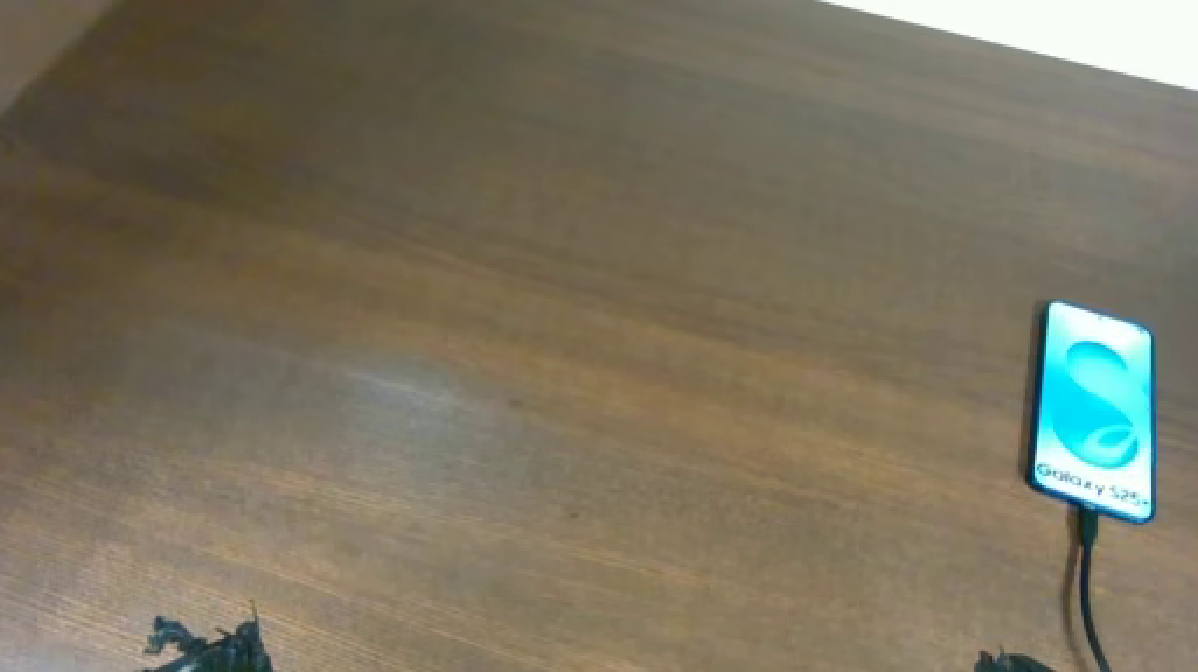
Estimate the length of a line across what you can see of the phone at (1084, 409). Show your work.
Physical size ~ 8.0 cm
Opposite edges: (1036, 405), (1155, 417)
Size in the image = sqrt((1155 - 1036)**2 + (417 - 405)**2) = 120 px
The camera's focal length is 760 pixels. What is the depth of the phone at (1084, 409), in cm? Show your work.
Distance = focal length * physical size / size in the image = 760 * 8.0 / 120 = 50.7 cm
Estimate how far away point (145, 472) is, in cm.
42.1
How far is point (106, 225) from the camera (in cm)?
50.5
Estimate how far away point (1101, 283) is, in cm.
56.8
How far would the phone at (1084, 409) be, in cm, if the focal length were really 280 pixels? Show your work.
Distance = focal length * physical size / size in the image = 280 * 8.0 / 120 = 18.7 cm
